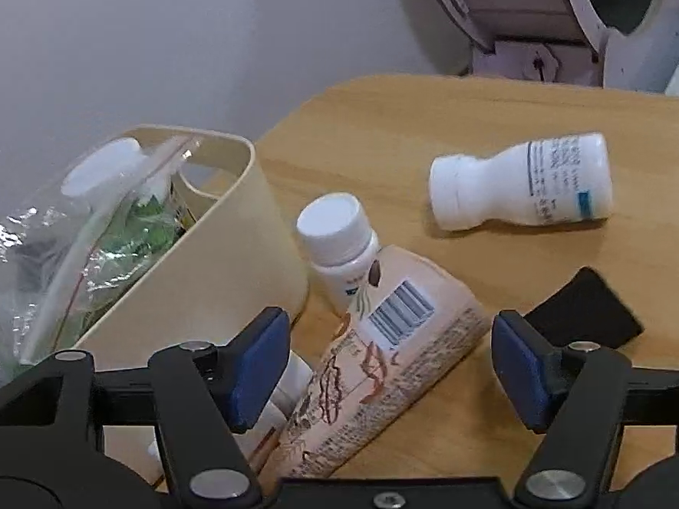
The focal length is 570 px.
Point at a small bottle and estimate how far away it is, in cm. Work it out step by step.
Pixel: (546, 182)
Edge pixels: (430, 198), (610, 174)
Span in the image = √((610 − 430)² + (198 − 174)²) = 182 px
Real span ≈ 7.2 cm
Distance = focal length × real span / span in the image = 570 × 7.2 / 182 = 22.5 cm
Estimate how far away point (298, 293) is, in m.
0.23
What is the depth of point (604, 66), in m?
1.00
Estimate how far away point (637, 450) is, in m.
0.14
